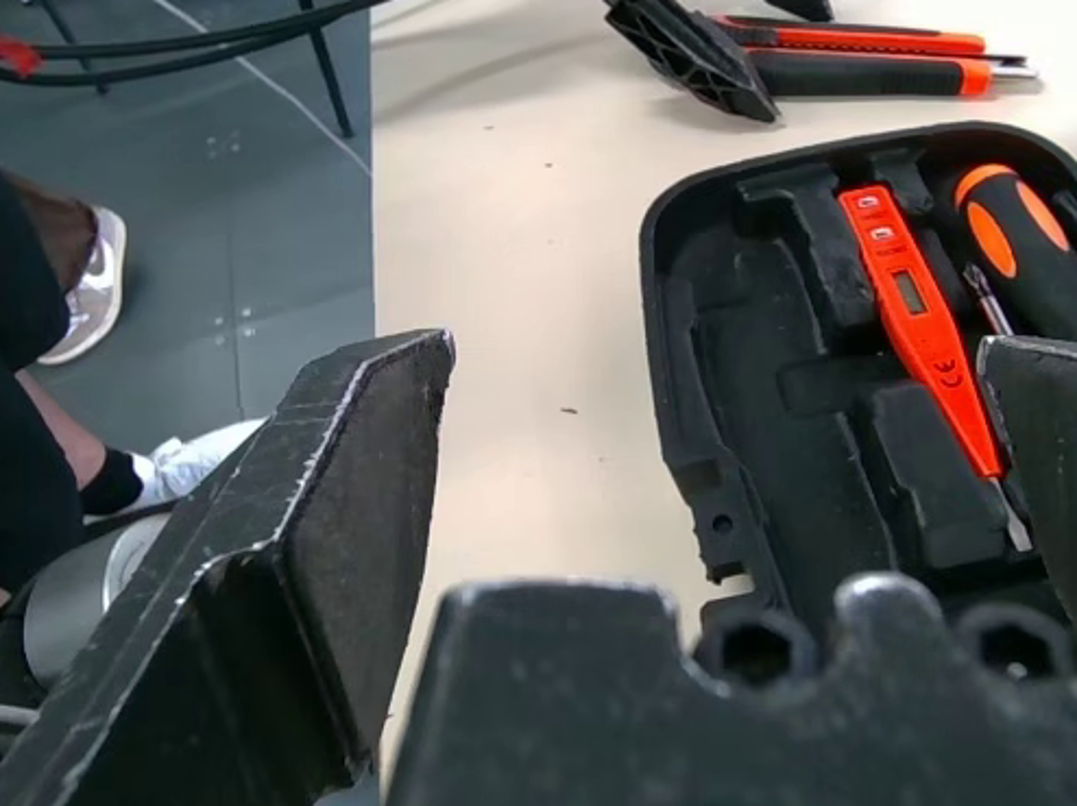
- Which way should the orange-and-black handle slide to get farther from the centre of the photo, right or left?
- right
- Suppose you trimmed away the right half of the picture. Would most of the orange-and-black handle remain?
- no
